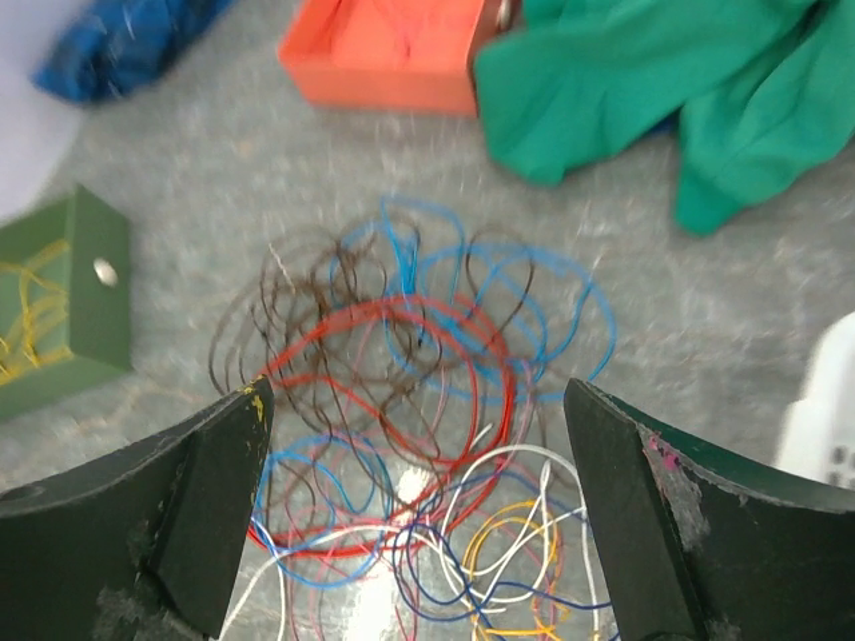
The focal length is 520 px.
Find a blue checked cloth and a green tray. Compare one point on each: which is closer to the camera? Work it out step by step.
Blue checked cloth: pixel (123, 43), depth ≈ 59.5 cm
Green tray: pixel (82, 310), depth ≈ 44.4 cm
Comparison: 44.4 < 59.5
Closer: green tray
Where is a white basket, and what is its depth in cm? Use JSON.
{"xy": [818, 440], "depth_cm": 22.8}
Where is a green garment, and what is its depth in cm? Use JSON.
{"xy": [779, 119], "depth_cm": 33.5}
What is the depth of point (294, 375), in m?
0.43
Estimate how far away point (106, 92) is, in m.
0.63
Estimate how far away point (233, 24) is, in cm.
63.4
